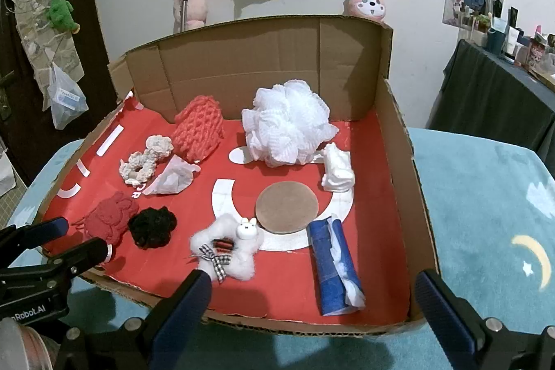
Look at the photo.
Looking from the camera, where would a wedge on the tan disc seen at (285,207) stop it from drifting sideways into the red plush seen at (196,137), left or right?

Left.

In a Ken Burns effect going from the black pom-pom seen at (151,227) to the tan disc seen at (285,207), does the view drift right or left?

Right.

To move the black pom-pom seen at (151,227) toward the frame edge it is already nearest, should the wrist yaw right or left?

Right.

